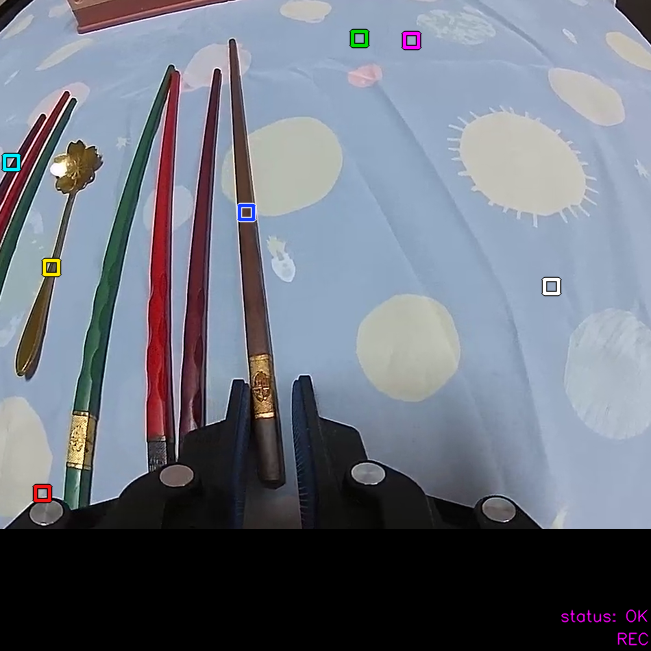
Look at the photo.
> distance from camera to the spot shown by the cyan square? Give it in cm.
19.7 centimetres
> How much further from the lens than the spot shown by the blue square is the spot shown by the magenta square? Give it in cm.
6.0 centimetres
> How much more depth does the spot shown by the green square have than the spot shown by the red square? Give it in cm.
11.9 centimetres
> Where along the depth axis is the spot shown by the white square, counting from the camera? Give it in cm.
13.7 centimetres
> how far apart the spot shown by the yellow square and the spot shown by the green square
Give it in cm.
20.4 centimetres
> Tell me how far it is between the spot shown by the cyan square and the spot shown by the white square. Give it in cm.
28.1 centimetres
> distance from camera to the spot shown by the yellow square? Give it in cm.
15.5 centimetres
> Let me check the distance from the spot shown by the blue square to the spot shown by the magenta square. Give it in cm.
15.0 centimetres
